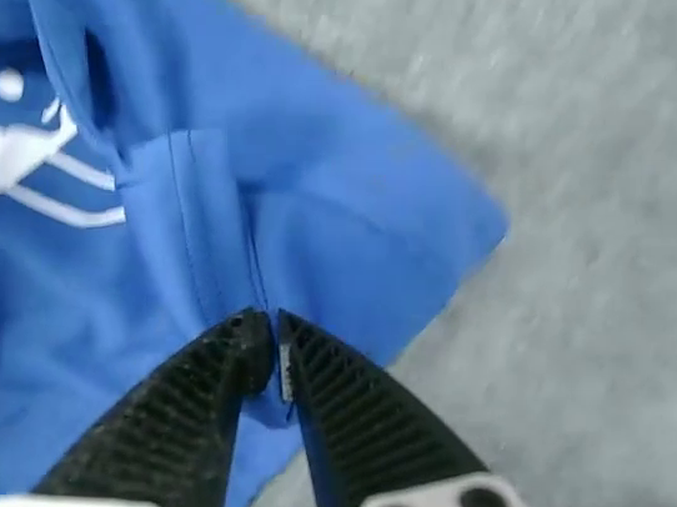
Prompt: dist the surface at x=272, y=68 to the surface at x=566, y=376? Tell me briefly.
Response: A string stretched from the surface at x=272, y=68 to the surface at x=566, y=376 would measure 0.198 meters.

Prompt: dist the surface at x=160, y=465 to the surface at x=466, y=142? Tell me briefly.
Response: A string stretched from the surface at x=160, y=465 to the surface at x=466, y=142 would measure 0.197 meters.

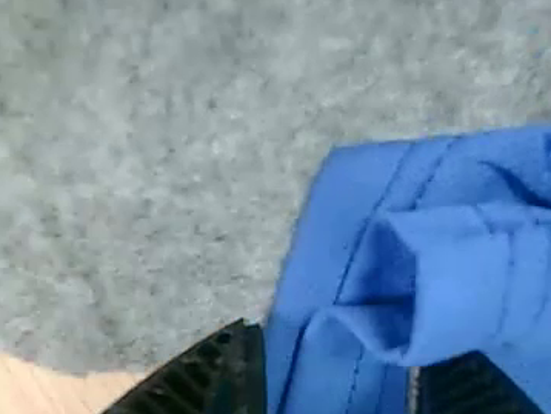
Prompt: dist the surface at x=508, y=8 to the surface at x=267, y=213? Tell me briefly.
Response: A string stretched from the surface at x=508, y=8 to the surface at x=267, y=213 would measure 0.056 meters.

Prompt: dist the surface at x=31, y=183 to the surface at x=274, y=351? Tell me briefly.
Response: A string stretched from the surface at x=31, y=183 to the surface at x=274, y=351 would measure 0.055 meters.

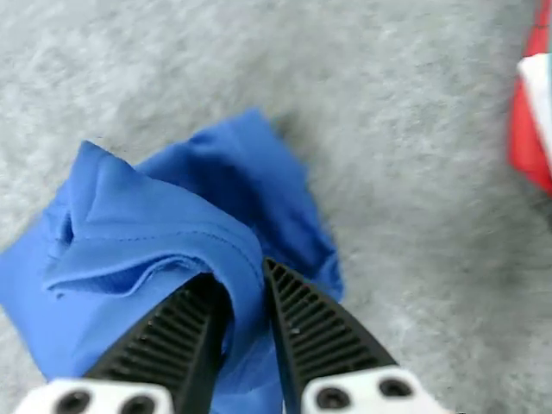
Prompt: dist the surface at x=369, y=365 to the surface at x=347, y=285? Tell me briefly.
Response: A string stretched from the surface at x=369, y=365 to the surface at x=347, y=285 would measure 0.153 meters.

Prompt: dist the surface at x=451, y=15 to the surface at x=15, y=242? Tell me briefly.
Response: A string stretched from the surface at x=451, y=15 to the surface at x=15, y=242 would measure 0.288 meters.

